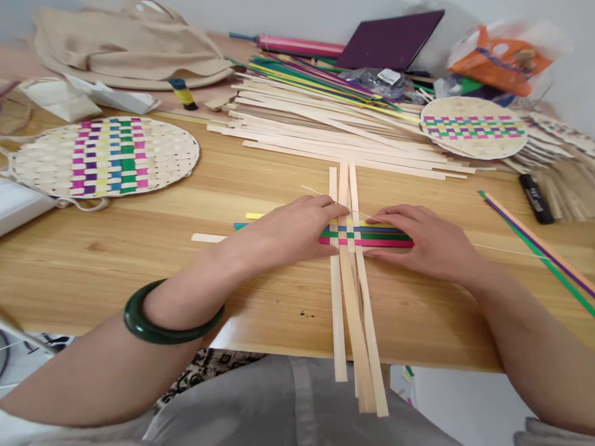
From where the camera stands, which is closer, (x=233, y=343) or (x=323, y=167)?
(x=233, y=343)

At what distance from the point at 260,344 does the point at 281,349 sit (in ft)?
0.07

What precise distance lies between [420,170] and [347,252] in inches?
9.21

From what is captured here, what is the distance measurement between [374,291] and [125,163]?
38.8 cm

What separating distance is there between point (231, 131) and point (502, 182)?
1.591 feet

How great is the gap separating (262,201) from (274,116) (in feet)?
0.66

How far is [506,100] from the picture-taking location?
373 millimetres

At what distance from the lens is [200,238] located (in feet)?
0.74

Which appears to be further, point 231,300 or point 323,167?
point 323,167

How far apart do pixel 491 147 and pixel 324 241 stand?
1.164 feet

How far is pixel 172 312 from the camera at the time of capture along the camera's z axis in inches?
5.67

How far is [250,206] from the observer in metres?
0.27

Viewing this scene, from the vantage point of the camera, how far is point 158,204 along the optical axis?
27.3 cm

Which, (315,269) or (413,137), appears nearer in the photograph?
(315,269)

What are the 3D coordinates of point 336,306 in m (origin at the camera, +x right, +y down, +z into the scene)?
(0.043, 0.120, 0.209)

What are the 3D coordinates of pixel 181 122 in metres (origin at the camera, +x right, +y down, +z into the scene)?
(-0.183, -0.214, 0.343)

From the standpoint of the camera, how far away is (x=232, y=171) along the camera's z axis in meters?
0.30

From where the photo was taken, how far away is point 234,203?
0.27m

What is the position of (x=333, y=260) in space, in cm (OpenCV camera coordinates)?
(4.5, 6.1, 23.6)

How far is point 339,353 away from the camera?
7.44 inches

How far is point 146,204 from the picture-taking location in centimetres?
27.3
